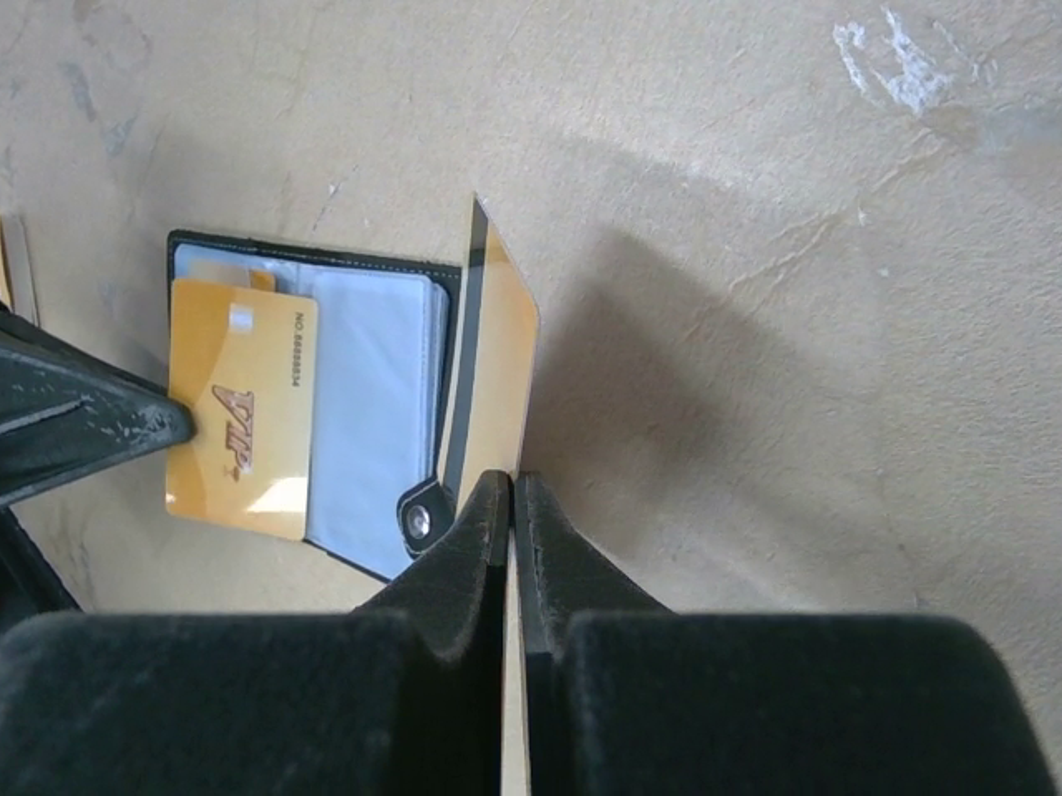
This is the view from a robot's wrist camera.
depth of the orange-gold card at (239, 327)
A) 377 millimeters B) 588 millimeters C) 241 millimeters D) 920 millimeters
C

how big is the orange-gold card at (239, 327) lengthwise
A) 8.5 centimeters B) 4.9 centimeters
A

